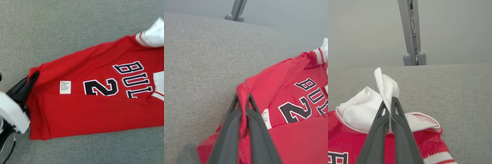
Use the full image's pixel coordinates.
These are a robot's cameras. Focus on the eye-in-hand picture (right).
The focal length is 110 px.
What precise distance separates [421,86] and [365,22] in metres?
0.41

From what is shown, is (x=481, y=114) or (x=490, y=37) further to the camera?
(x=490, y=37)

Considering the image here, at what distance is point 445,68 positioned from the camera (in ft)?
1.01

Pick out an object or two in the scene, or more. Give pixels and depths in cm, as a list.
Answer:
- sleeve (357, 111): 12.0 cm

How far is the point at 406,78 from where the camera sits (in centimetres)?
29.4

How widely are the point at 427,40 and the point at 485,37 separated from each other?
0.703ft

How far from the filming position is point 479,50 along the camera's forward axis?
0.53 metres

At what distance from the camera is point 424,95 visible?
9.46 inches

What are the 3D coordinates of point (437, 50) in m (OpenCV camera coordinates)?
(0.120, -0.139, 0.541)

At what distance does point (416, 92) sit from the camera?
24.9 centimetres

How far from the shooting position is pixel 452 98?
0.744ft

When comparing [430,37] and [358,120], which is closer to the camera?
[358,120]

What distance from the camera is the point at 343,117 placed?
0.12m

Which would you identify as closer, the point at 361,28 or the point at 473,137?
the point at 473,137

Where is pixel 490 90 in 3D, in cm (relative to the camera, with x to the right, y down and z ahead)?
(14.8, 1.6, 23.3)

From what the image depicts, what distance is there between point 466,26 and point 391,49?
315 millimetres

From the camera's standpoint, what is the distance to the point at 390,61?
616 mm

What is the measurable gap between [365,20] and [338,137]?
1.557 feet
